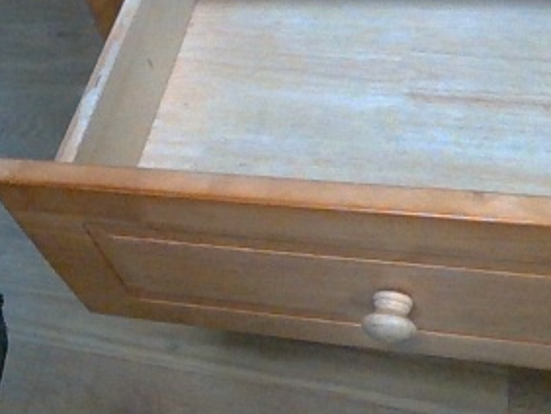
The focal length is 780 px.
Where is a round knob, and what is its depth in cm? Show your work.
Position in the image: (389, 321)
Edges: (388, 289), (388, 342)
Size in pixels = 342 - 289 = 53 px
Actual size ≈ 2.4 cm
Depth = focal length * actual size / size in pixels = 780 * 2.4 / 53 = 35.3 cm
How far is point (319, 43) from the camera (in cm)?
51.4
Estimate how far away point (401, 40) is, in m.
0.503
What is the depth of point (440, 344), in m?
0.395
